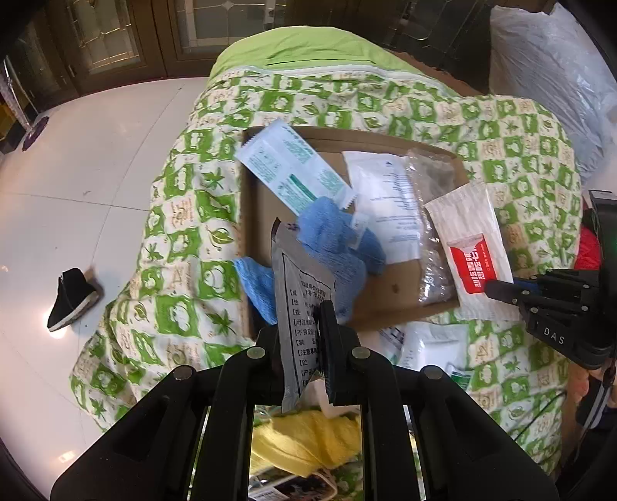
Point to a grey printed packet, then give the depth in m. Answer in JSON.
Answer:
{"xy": [301, 293], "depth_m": 0.093}

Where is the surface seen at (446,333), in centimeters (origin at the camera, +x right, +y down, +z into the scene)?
(16.9, 9.8, 23.7)

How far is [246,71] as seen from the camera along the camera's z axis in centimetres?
29.1

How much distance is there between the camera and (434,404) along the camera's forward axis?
49mm

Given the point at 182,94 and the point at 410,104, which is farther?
the point at 182,94

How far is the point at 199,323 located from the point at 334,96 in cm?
33.4

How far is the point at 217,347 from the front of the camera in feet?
0.610

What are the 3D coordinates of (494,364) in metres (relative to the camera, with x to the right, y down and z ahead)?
(0.258, 0.153, 0.221)

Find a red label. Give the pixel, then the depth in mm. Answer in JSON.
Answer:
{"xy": [469, 251], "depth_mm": 193}

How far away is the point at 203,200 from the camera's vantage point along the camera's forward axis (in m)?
0.216

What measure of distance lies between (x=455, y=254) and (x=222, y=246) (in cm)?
23.2

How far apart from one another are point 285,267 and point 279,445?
0.184 meters

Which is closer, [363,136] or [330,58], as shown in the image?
[363,136]

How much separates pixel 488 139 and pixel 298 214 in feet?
1.099

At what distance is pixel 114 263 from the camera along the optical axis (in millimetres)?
591

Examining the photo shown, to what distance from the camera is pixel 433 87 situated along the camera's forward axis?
11.39 inches

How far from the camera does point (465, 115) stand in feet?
0.835

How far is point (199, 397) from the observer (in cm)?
6.1

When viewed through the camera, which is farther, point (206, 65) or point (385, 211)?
point (206, 65)
